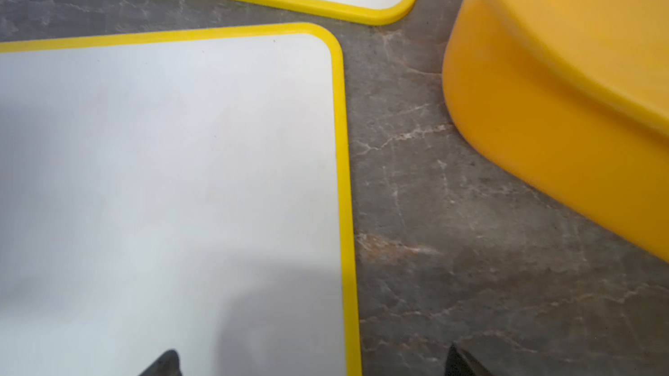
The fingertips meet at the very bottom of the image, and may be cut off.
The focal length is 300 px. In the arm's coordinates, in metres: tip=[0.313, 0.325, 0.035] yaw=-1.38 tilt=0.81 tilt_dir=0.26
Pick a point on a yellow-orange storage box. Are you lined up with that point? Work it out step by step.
Yellow-orange storage box: at (602, 74)
Where the gripper would land, going straight down: (317, 360)
Error right in the image: about 0.066 m
Error up in the image: about 0.062 m
Image right, in the arm's axes = (cos(yaw), sin(yaw)) = (cos(-1.38), sin(-1.38)) = (0.190, -0.982)
Image up, in the arm's axes = (-sin(yaw), cos(yaw)) = (0.982, 0.190)
Move = error right * image right + error up * image up = 0.066 * (0.190, -0.982) + 0.062 * (0.982, 0.190) = (0.073, -0.053) m
Goal = tip + move = (0.313, 0.325) + (0.073, -0.053) = (0.386, 0.272) m
Length of the move = sqrt(0.073^2 + (-0.053)^2) = 0.090 m
Lined up (within 0.02 m)? 0.090 >= 0.02, so no
